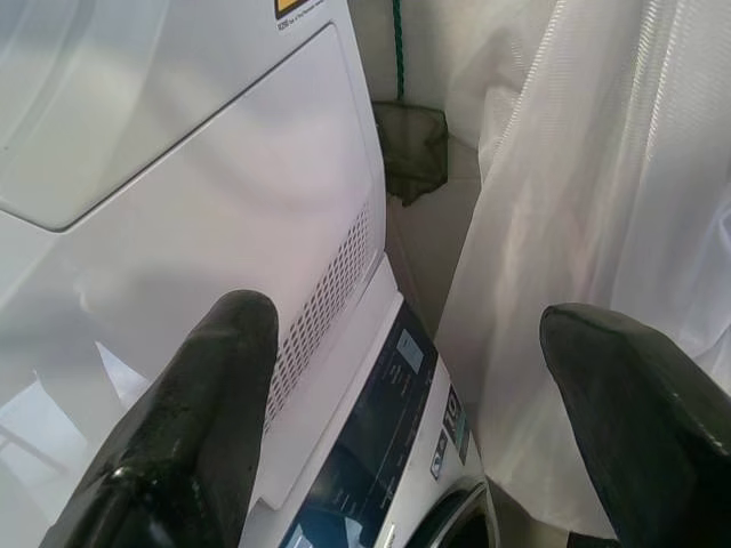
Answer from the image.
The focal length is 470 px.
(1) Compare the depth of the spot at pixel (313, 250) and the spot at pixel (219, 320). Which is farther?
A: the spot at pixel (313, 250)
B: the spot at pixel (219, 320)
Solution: A
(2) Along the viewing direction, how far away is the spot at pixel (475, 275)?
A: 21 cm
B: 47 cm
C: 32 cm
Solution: B
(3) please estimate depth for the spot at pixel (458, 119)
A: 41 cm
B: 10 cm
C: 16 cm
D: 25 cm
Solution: A
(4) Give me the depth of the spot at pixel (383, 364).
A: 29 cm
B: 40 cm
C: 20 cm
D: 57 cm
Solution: B
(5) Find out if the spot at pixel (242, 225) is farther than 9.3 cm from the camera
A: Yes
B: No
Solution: A
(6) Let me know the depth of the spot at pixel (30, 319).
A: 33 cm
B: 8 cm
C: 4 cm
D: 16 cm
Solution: D
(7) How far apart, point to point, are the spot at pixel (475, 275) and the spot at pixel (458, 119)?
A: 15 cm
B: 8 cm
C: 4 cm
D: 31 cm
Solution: A
